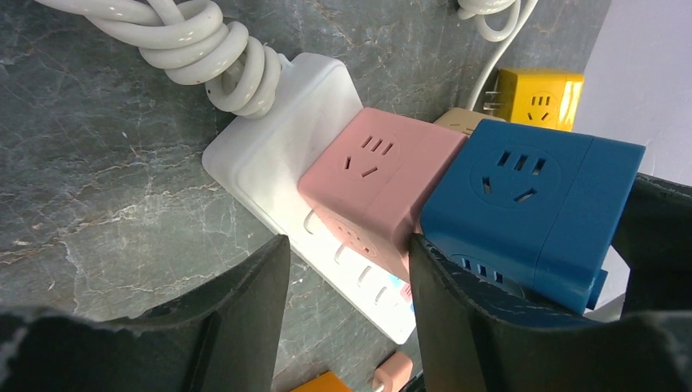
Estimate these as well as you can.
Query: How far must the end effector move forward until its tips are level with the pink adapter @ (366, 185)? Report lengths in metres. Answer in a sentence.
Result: The approach depth from the fingertips to the pink adapter @ (366, 185) is about 0.018 metres.
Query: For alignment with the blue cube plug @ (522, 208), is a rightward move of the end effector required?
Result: yes
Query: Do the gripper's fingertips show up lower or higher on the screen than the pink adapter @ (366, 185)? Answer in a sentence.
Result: In the frame, the gripper's fingertips appear lower than the pink adapter @ (366, 185).
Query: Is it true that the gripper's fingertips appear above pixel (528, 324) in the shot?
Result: Yes.
